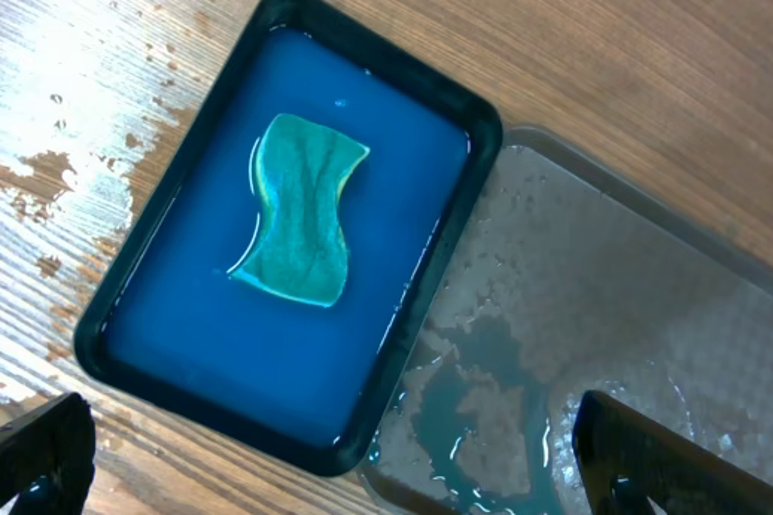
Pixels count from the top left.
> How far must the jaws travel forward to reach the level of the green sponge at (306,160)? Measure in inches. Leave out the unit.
9.1
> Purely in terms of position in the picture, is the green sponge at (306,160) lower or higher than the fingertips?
higher
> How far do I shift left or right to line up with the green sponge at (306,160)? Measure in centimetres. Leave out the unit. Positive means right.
-1.8
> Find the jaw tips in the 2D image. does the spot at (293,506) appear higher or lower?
lower
